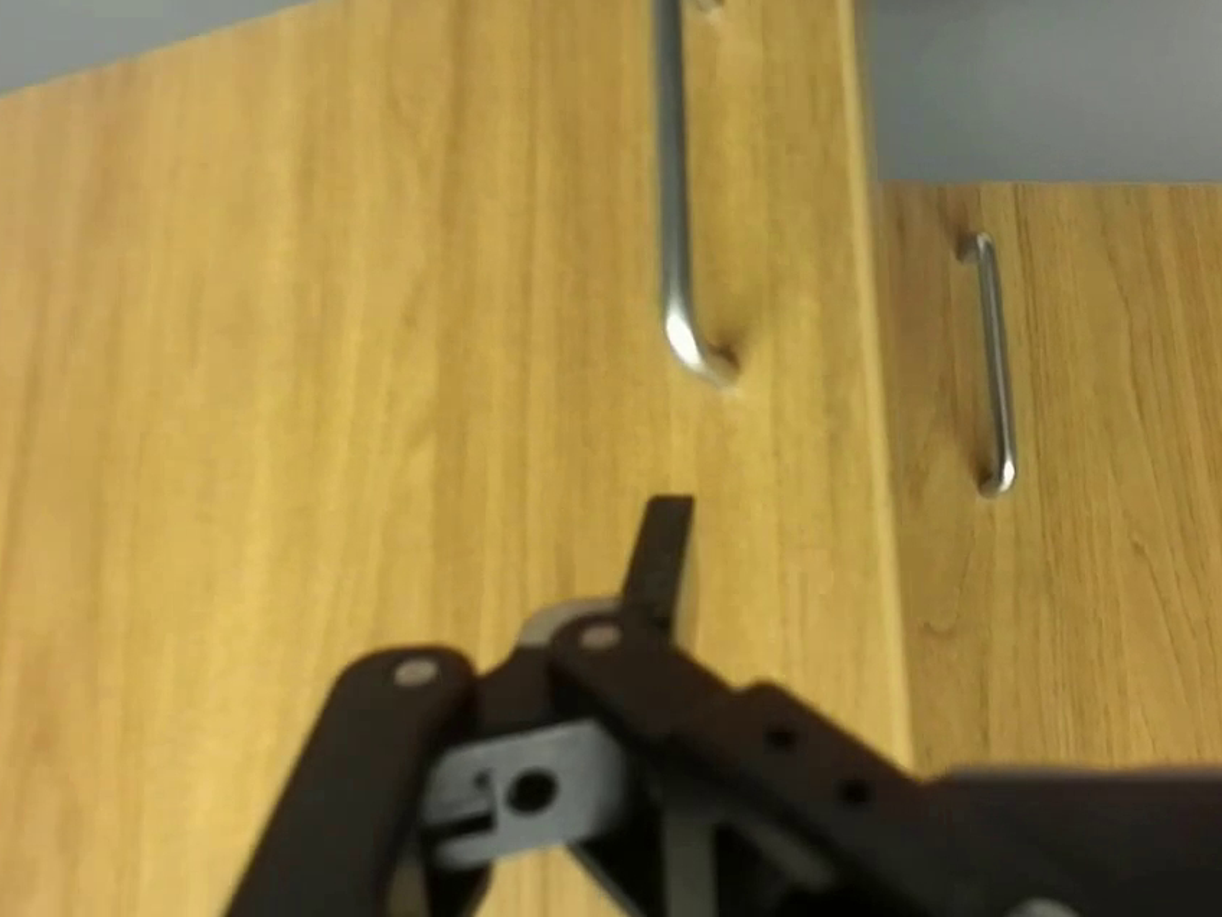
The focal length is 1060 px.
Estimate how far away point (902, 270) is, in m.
0.450
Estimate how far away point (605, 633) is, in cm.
11.6
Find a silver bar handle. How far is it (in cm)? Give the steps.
Pixel: (976, 248)
Edges: (977, 234), (1001, 495)
Apparent size = √((1001 − 977)² + (495 − 234)²) = 262 px
Actual size ≈ 10.5 cm
Depth = focal length × actual size ÷ apparent size = 1060 × 10.5 ÷ 262 = 42.5 cm
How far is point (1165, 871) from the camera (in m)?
0.085
